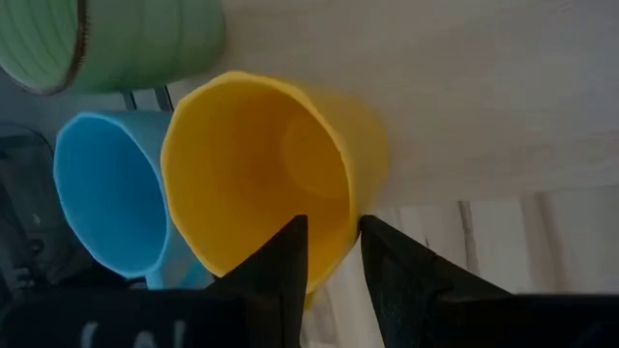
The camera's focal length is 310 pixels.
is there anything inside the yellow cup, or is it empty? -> the yellow cup looks empty.
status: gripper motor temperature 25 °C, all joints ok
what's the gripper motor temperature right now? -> 25 °c
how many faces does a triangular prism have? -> five faces
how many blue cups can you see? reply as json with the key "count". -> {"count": 1}
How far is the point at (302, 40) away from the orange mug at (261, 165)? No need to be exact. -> 8 centimeters
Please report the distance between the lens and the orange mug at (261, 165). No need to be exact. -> 16 centimeters
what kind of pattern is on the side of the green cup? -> ridges or grooves
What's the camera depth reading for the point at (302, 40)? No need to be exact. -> 18 centimeters
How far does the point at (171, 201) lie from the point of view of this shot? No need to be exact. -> 12 centimeters
